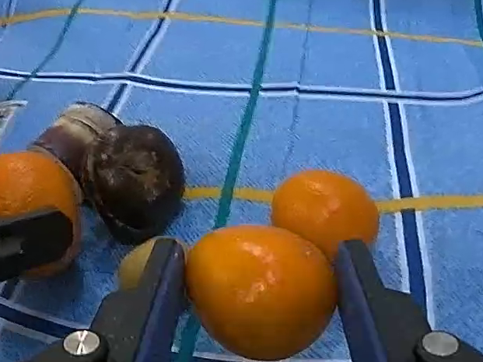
Prompt: How far off is the dark wrinkled fruit at <131, 173> from whoever took this picture in meters?
Response: 0.173 meters

Prompt: Compared to 0.02 meters, is the dark wrinkled fruit at <131, 173> wider? Return a boolean.
Response: true

